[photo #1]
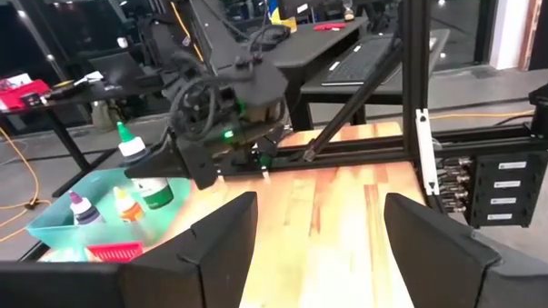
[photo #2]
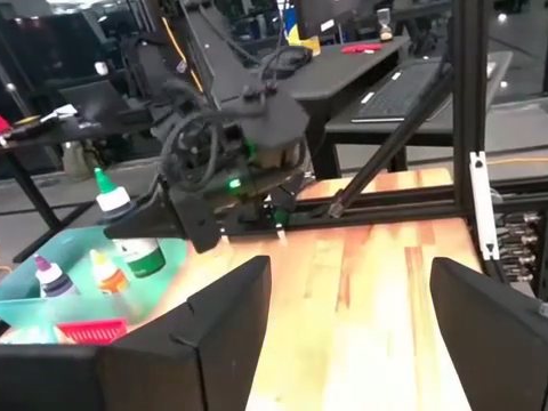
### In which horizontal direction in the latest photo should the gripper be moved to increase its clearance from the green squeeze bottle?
Right

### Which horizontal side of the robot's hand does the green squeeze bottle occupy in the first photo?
Left

